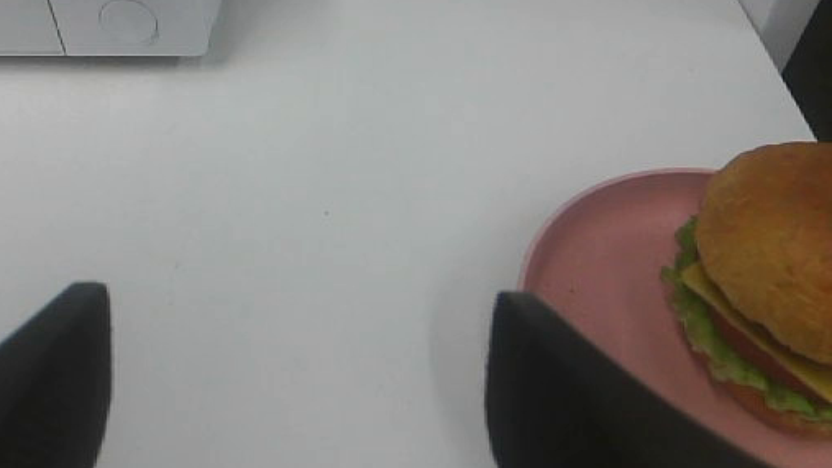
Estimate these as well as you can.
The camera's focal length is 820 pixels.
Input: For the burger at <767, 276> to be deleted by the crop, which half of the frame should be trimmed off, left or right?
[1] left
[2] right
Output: 2
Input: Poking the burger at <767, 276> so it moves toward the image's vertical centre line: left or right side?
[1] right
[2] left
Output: 1
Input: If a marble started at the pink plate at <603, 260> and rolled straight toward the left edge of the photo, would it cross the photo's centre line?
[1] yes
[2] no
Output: 1
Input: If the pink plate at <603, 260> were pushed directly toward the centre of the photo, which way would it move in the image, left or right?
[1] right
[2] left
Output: 2
